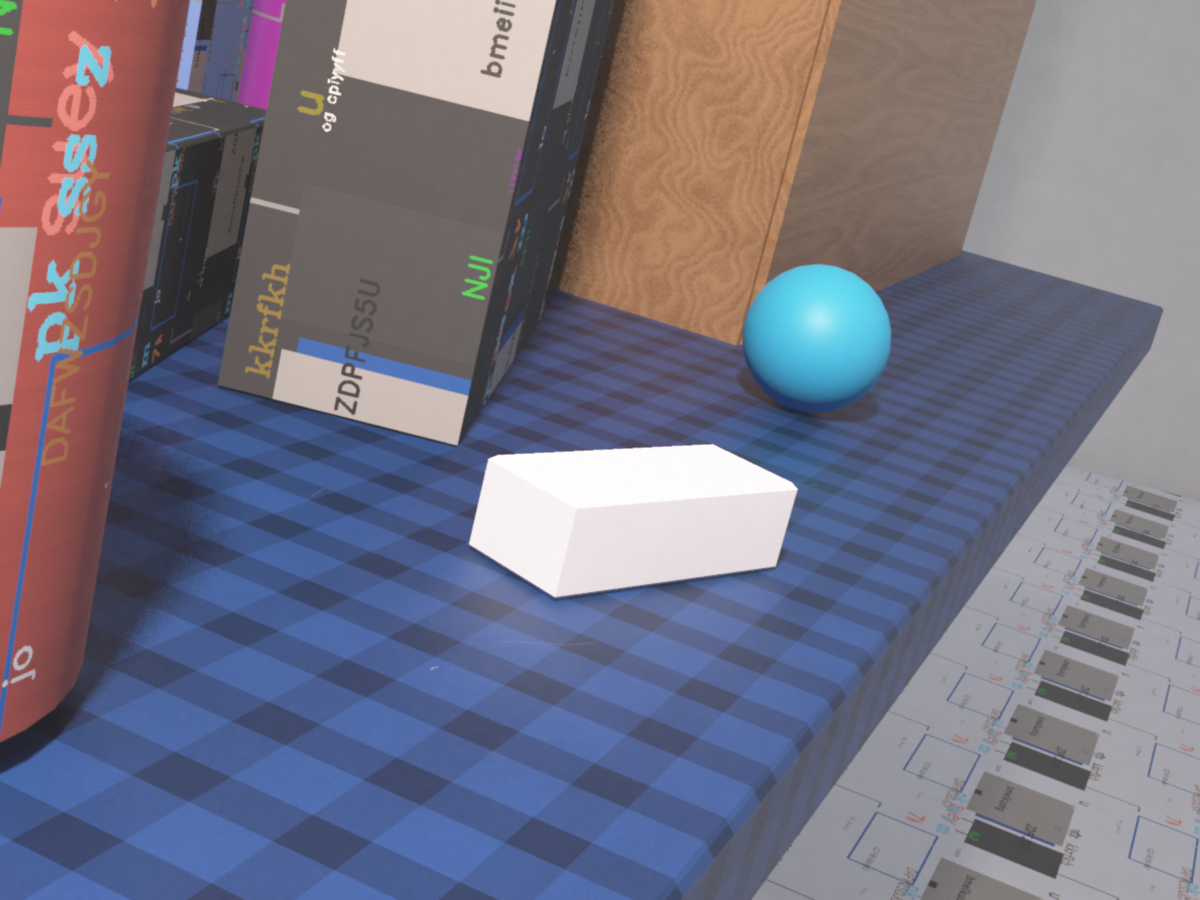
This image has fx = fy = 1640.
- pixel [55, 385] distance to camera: 19.3cm.
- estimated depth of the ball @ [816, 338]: 48.9cm.
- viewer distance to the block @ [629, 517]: 31.7cm.
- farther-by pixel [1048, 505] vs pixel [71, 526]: 299.5cm.
